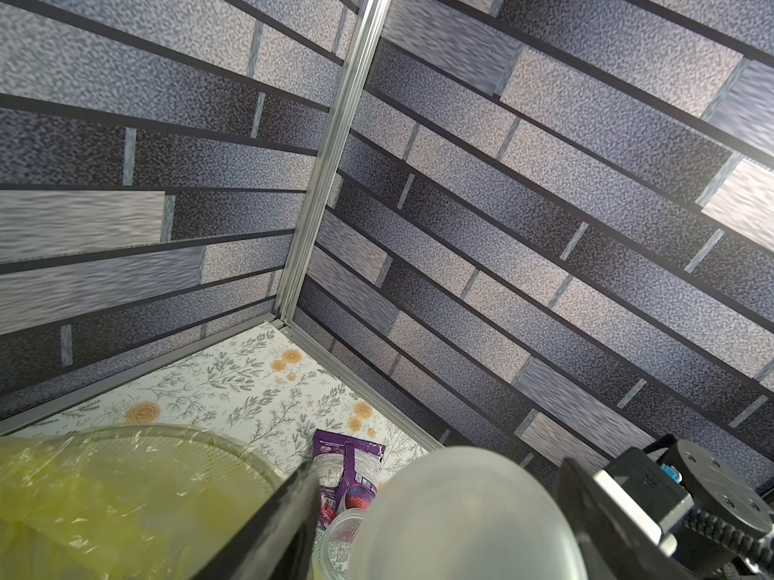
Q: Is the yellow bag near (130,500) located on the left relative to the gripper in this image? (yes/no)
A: Yes.
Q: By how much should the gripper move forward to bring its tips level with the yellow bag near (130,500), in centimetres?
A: 8.5
